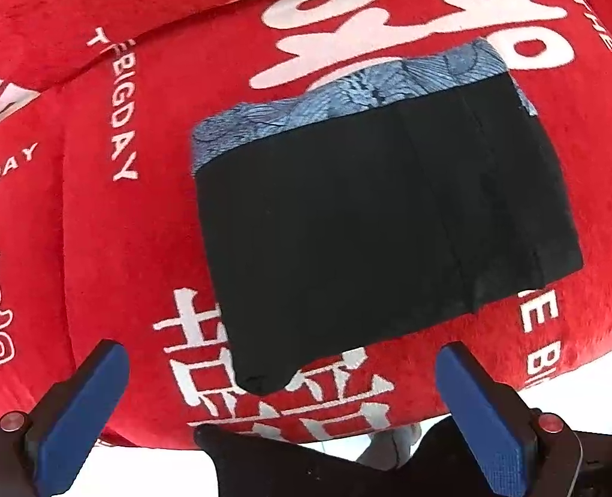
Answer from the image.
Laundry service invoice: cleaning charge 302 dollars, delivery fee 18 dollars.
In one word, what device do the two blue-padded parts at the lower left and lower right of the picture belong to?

Gripper

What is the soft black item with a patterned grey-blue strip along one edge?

A folded garment

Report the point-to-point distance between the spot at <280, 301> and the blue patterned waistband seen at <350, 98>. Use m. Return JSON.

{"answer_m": 0.17}

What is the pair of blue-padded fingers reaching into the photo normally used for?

Gripping and picking up objects

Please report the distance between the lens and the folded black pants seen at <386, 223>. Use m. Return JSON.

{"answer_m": 0.26}

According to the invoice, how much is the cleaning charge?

The cleaning charge is 302 dollars.

